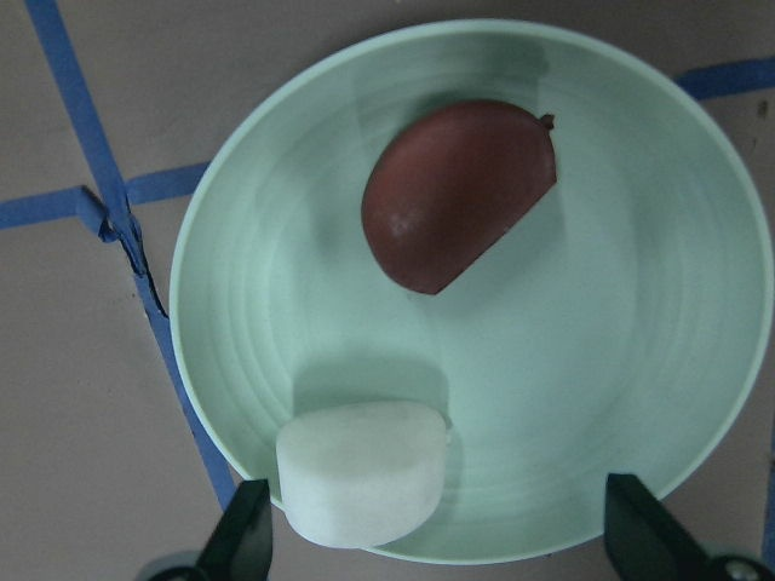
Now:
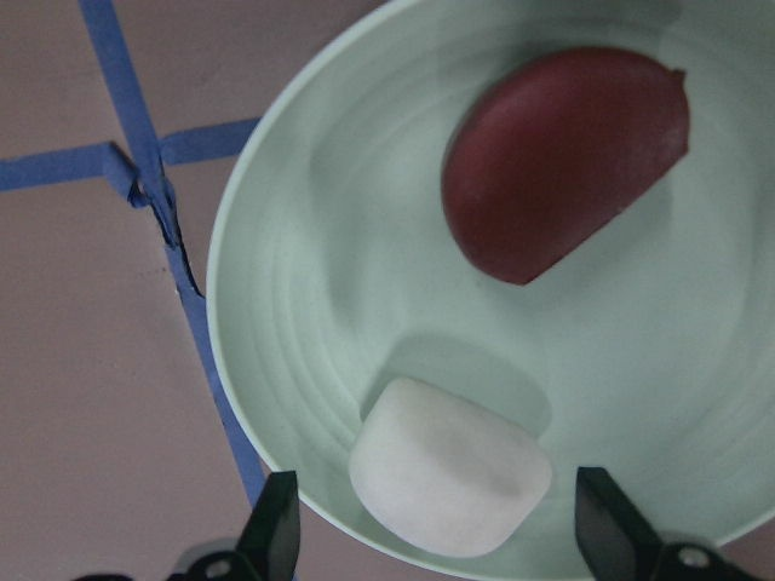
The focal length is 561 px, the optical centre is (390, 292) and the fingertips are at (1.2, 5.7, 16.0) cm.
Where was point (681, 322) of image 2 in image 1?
[583, 320]
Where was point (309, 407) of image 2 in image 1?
[268, 413]
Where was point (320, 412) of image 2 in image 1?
[279, 418]
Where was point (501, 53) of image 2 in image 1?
[409, 105]
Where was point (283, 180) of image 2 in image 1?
[233, 214]
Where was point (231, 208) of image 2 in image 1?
[188, 240]
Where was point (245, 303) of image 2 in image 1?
[204, 322]
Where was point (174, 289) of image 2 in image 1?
[143, 313]
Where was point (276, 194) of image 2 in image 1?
[228, 226]
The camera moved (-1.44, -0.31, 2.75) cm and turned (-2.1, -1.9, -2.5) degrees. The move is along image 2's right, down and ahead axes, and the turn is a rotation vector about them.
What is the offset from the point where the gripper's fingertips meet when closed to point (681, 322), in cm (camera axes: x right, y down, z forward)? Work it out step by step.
Match in image 1: (583, 320)
Lens distortion: small
With the camera's turn undone = (583, 320) rotated by (2.1, 1.9, 2.5) degrees = (603, 309)
Shift in x = 603 - 681 = -78 px
Pixels from centre = 603 - 390 = 213 px
Depth = (focal length · move right - pixels from centre · move ahead) / shift = (561 · (-1.44) - 213 · 2.75) / (-78) = (-807.84 - 585.75) / (-78) = -1393.59 / (-78) = 17.9 cm
Right of the camera = (x - centre x) · depth / focal length = (681 - 390) · 17.9 / 561 = 9.3 cm
Down from the camera = (y - centre y) · depth / focal length = (322 - 292) · 17.9 / 561 = 1.0 cm
Offset = (right, down, depth) - fingertips = (9.3, 1.0, 17.9) - (1.2, 5.7, 16.0) = (8.1, -4.7, 1.9) cm
Between the fingers? no
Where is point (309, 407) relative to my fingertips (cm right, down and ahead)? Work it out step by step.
Match in image 1: (268, 413)
Lens distortion: small
With the camera's turn undone = (268, 413) rotated by (2.1, 1.9, 2.5) degrees = (283, 386)
Shift in x = 283 - 309 = -26 px
Pixels from centre = 283 - 390 = -107 px
Depth = (focal length · move right - pixels from centre · move ahead) / shift = (561 · (-1.44) - (-107) · 2.75) / (-26) = (-807.84 - (-294.25)) / (-26) = -513.59 / (-26) = 19.8 cm
Right of the camera = (x - centre x) · depth / focal length = (309 - 390) · 19.8 / 561 = -2.9 cm
Down from the camera = (y - centre y) · depth / focal length = (407 - 292) · 19.8 / 561 = 4.1 cm
Offset = (right, down, depth) - fingertips = (-2.9, 4.1, 19.8) - (1.2, 5.7, 16.0) = (-4.1, -1.6, 3.8) cm
Between the fingers? no
